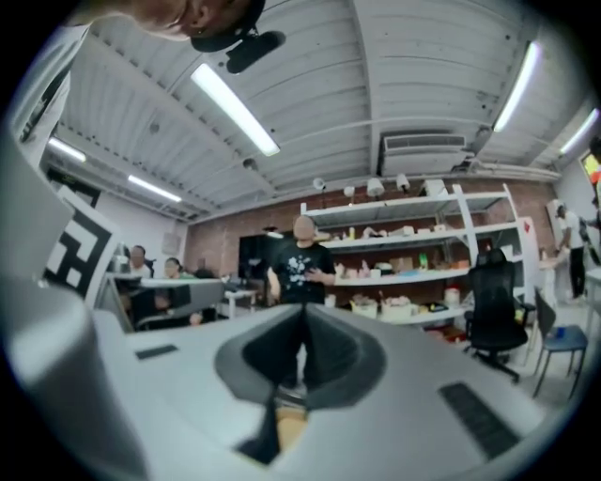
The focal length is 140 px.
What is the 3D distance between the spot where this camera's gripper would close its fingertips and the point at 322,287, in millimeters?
1037

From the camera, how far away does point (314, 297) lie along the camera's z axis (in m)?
1.00

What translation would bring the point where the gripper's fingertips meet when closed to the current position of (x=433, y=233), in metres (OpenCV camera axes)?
(1.335, -0.066, 1.064)

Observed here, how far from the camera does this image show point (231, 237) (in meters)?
3.01

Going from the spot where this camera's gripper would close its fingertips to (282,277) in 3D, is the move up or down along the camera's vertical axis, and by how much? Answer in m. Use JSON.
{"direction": "down", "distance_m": 0.296}

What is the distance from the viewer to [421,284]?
60.53 inches

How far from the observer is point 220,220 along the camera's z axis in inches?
131.52

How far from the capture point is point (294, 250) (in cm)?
113.1

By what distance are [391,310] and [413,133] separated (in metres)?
2.27

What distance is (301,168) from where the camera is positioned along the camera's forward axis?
7.684 feet

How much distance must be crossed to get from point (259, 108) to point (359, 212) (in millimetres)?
1719

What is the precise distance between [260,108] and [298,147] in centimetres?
76.0

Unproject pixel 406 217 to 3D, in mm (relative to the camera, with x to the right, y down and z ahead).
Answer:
(1471, -253, 1805)

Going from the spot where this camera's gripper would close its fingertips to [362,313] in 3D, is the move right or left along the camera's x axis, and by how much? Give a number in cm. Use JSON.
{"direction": "right", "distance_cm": 58.0}

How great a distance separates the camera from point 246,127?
116.1 cm

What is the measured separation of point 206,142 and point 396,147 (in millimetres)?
2476

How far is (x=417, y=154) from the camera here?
57.09 inches

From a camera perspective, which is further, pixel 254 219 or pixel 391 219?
pixel 254 219

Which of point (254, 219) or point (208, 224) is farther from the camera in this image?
point (208, 224)

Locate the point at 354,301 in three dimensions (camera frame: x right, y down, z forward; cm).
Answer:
(58.6, 79.7, 155.0)

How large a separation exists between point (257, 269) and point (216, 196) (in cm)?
231.3

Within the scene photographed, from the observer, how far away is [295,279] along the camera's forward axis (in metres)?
1.04

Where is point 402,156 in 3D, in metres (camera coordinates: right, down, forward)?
(1.299, -1.053, 1.532)

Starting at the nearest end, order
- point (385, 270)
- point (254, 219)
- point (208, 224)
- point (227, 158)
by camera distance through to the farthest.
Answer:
point (385, 270), point (227, 158), point (254, 219), point (208, 224)

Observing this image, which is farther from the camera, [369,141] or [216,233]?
[216,233]

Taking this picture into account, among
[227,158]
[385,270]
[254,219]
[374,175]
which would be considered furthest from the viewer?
[254,219]

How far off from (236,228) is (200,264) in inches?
45.46
